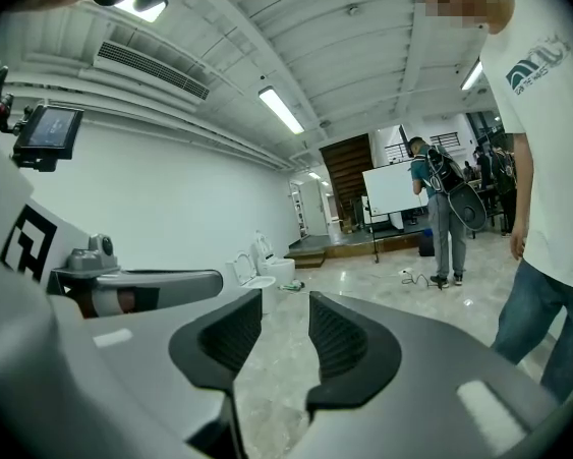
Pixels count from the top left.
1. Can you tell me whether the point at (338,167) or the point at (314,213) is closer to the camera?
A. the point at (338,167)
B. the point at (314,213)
A.
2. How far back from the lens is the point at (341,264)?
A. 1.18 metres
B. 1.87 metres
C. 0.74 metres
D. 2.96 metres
D.
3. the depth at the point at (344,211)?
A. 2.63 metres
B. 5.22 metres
B.
